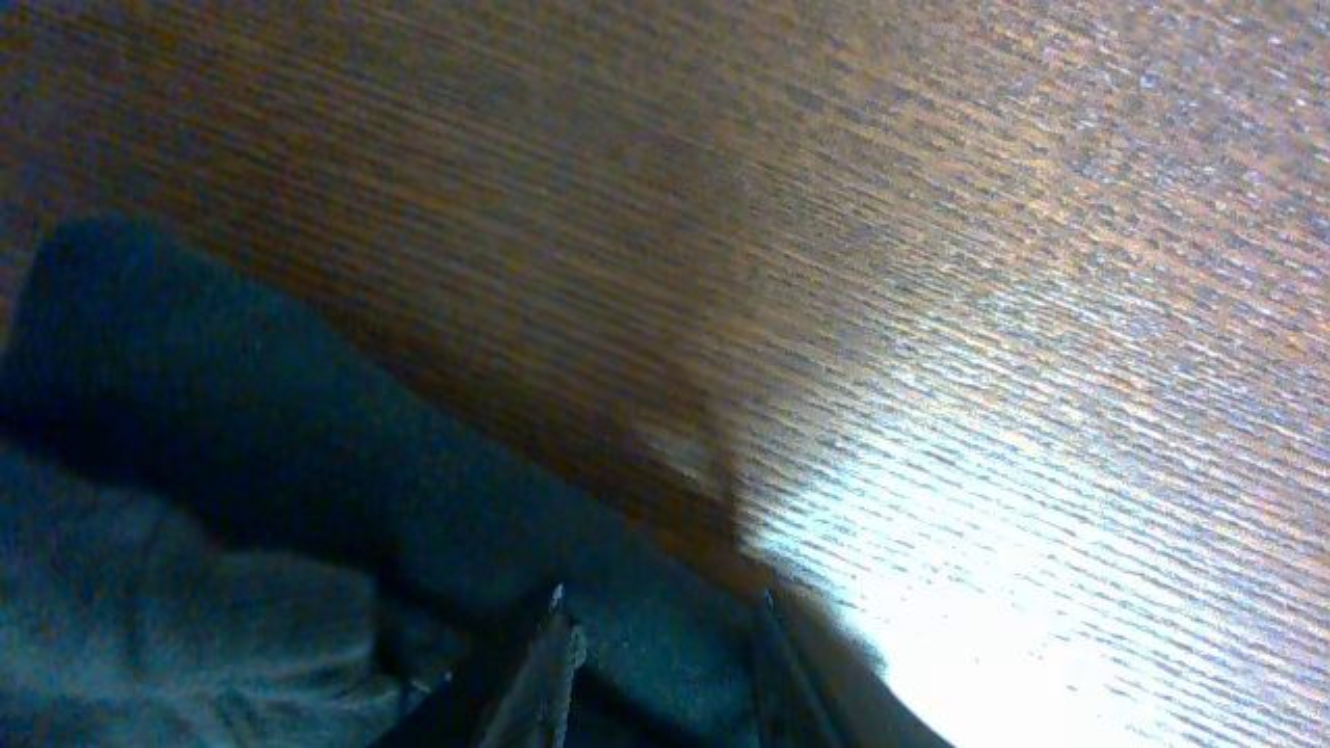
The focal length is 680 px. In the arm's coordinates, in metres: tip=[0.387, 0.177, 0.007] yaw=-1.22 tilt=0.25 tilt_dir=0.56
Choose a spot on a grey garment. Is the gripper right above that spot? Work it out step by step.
Grey garment: pixel (181, 643)
Going straight down, the gripper lands at: (660, 589)
Gap right in the picture ≈ -0.072 m
Gap up in the picture ≈ -0.007 m
Picture right, in the arm's axes = (cos(yaw), sin(yaw)) = (cos(-1.22), sin(-1.22)) = (0.344, -0.939)
Picture up, in the arm's axes = (-sin(yaw), cos(yaw)) = (0.939, 0.344)
Move = gap right * picture right + gap up * picture up = -0.072 * (0.344, -0.939) + (-0.007) * (0.939, 0.344) = (-0.031, 0.065) m
Goal = tip + move = (0.387, 0.177) + (-0.031, 0.065) = (0.356, 0.242) m
Length of the move = sqrt((-0.031)^2 + 0.065^2) = 0.072 m
Lined up (within 0.02 m)? 0.072 >= 0.02, so no
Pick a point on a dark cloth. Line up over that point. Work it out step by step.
Dark cloth: pixel (181, 383)
Going straight down, the gripper lands at: (660, 589)
Gap right in the picture ≈ -0.074 m
Gap up in the picture ≈ 0.030 m
Picture right, in the arm's axes = (cos(yaw), sin(yaw)) = (cos(-1.22), sin(-1.22)) = (0.344, -0.939)
Picture up, in the arm's axes = (-sin(yaw), cos(yaw)) = (0.939, 0.344)
Move = gap right * picture right + gap up * picture up = -0.074 * (0.344, -0.939) + 0.030 * (0.939, 0.344) = (0.003, 0.080) m
Goal = tip + move = (0.387, 0.177) + (0.003, 0.080) = (0.390, 0.257) m
Length of the move = sqrt(0.003^2 + 0.080^2) = 0.080 m
Already lined up (within 0.02 m)? 0.080 >= 0.02, so no
